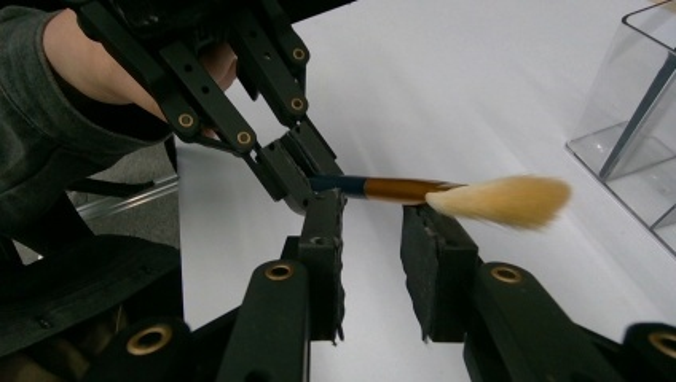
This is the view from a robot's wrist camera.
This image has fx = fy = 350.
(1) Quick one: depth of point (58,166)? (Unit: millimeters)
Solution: It's roughly 254 mm from the lens.
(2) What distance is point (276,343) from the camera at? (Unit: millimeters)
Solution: I'd estimate 53 mm.
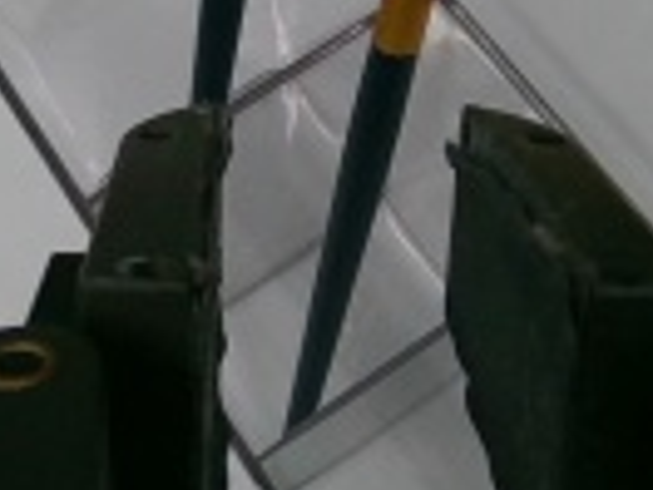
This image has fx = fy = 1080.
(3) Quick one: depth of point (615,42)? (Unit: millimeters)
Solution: It's roughly 264 mm from the lens.
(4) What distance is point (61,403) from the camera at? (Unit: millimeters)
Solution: I'd estimate 68 mm.
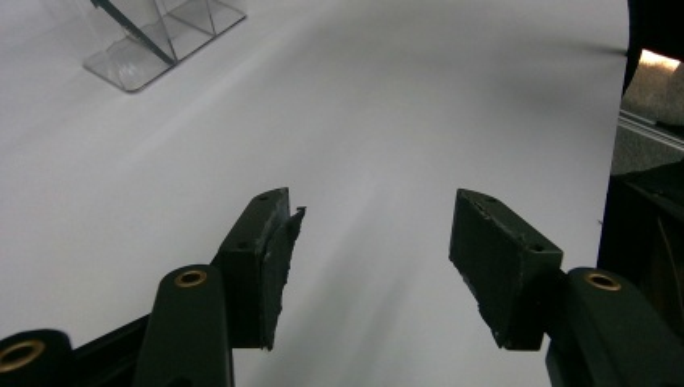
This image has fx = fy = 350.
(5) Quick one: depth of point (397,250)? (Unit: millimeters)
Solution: It's roughly 199 mm from the lens.
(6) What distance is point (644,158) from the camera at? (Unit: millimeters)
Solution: I'd estimate 1041 mm.
